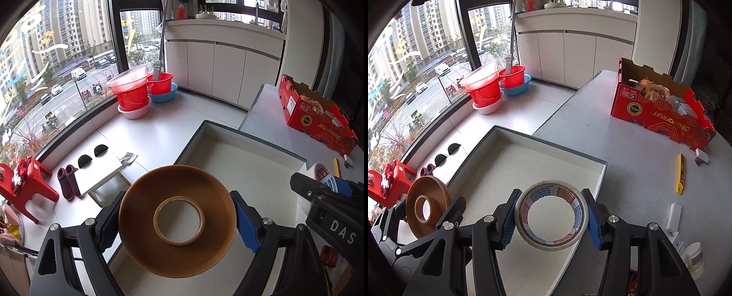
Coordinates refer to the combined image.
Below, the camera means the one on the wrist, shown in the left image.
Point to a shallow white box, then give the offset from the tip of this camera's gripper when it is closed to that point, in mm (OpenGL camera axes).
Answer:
(250,136), offset (120, 66, -79)

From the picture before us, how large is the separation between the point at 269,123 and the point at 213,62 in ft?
3.509

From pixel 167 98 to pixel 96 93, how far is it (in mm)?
726

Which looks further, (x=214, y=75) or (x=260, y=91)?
(x=214, y=75)

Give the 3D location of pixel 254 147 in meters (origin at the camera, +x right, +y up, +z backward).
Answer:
(0.130, 0.014, -0.215)

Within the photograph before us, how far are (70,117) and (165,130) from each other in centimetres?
93.1

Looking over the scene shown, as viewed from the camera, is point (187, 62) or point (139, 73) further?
point (187, 62)

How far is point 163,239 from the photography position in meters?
0.079

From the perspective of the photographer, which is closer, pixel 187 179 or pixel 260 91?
pixel 187 179

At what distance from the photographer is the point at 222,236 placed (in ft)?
0.272

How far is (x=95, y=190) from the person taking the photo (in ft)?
2.109

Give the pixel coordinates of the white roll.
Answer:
(323, 173)

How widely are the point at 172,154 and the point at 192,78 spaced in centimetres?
89.5

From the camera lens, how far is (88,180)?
607 mm

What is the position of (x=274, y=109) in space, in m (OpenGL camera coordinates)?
(0.286, 0.138, -0.330)

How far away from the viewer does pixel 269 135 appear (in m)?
0.258

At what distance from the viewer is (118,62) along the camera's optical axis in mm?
1035

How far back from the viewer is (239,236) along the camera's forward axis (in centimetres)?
13.9

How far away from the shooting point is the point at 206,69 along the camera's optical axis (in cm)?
112.3

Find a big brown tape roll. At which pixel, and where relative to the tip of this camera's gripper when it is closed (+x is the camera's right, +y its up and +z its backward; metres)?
(145,218), offset (-0.022, -0.008, 0.045)
